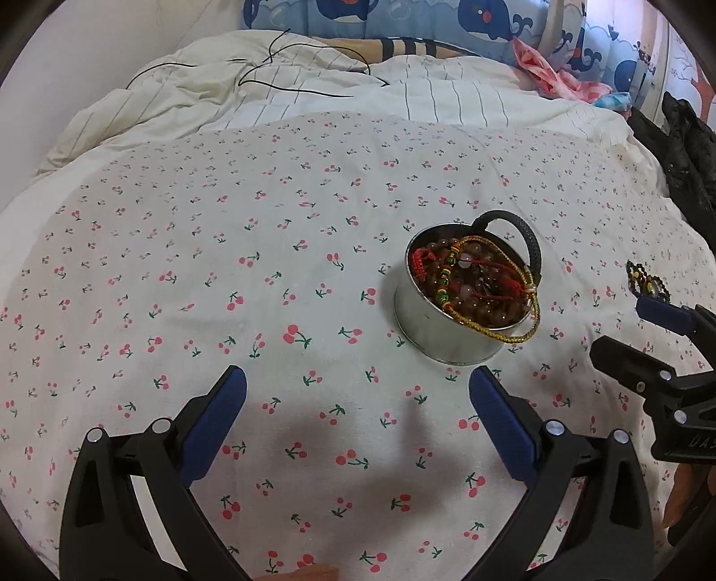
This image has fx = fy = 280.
Find the distance between the cherry-print sheet @ column 223, row 267 and the metal tin @ column 452, row 330. In m, please. Answer: 0.185 m.
Compute the depth of the metal tin @ column 452, row 330 in camera coordinates. In m, please. Answer: 0.154 m.
From the camera's point of view, how much farther is the cherry-print sheet @ column 223, row 267 than the point at column 519, row 381? In m, please. Answer: 0.052 m.
